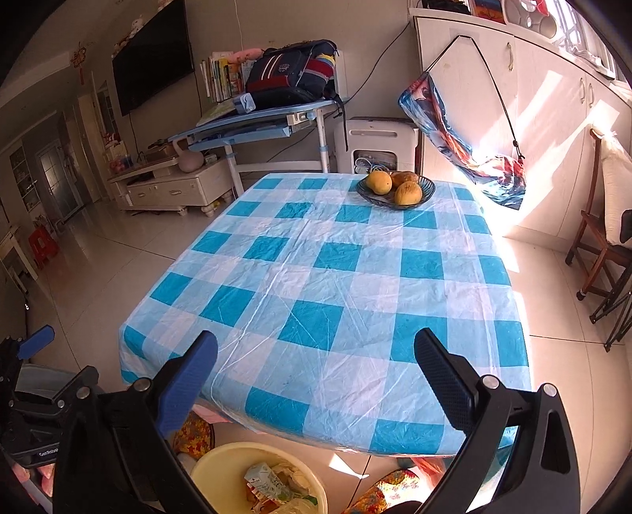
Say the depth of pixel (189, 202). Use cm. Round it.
138 centimetres

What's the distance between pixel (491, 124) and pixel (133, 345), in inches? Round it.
47 inches

